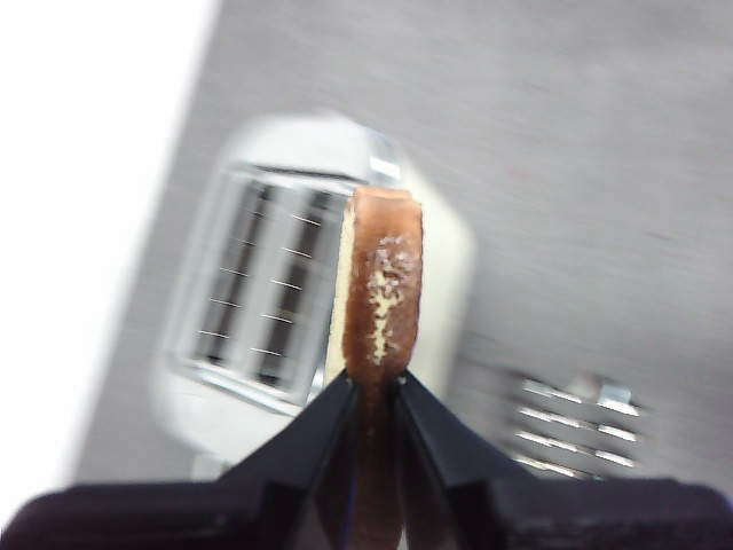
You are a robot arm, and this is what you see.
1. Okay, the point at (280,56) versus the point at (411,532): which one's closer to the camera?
The point at (411,532)
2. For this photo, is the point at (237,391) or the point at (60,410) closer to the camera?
The point at (237,391)
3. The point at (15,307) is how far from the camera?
628 mm
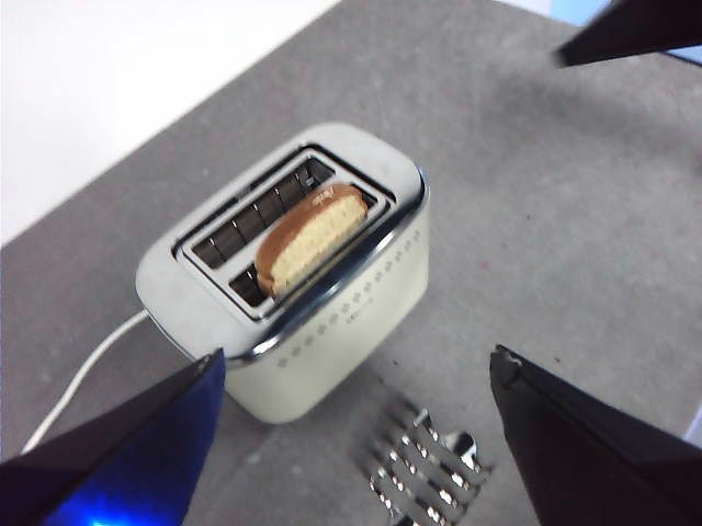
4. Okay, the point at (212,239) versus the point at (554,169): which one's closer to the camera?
The point at (212,239)
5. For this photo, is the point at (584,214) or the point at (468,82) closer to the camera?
The point at (584,214)
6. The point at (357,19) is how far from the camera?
894 mm
